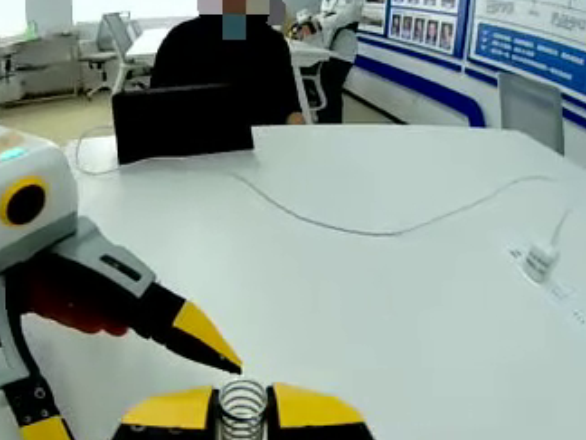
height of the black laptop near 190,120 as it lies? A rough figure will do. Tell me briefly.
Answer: I'd say 10 cm.
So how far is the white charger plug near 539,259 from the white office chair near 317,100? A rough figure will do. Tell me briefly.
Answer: Around 221 cm.
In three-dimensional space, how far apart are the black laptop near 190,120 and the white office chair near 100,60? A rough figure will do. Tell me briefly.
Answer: Roughly 408 cm in a straight line.
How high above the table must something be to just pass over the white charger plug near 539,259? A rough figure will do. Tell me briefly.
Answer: Its top is 4 cm up.
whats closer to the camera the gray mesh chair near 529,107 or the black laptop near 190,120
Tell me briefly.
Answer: The closer one is the black laptop.
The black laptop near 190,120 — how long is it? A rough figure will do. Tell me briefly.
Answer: 21 cm end to end.
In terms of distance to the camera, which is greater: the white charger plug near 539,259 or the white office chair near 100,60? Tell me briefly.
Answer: The white office chair is further away.
